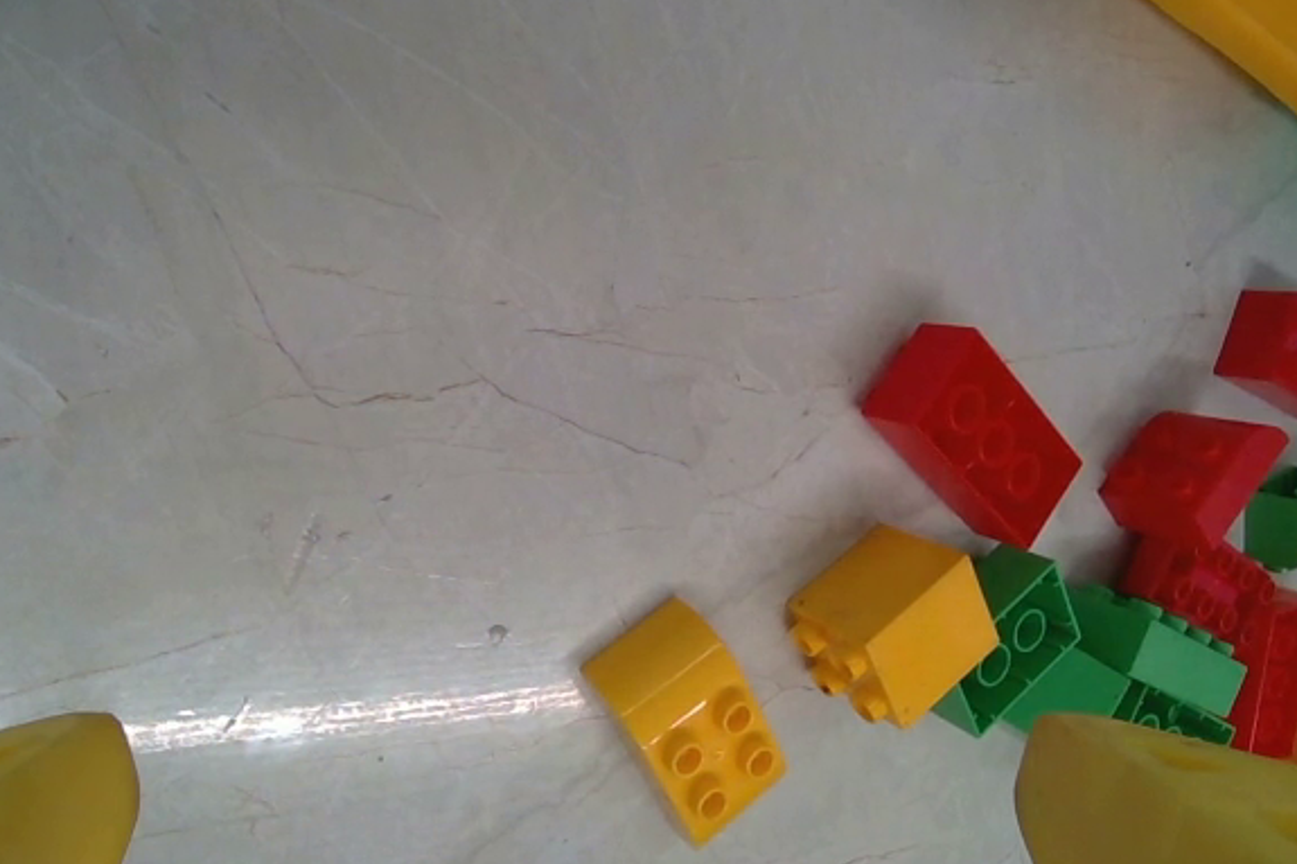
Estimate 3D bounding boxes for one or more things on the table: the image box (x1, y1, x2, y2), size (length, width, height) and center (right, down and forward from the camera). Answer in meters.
- yellow toy brick: [582, 598, 785, 846], [0.052, 0.032, 0.023], [0.010, 0.073, 0.226] m
- yellow toy brick: [787, 526, 999, 726], [0.043, 0.033, 0.032], [0.063, 0.051, 0.247] m

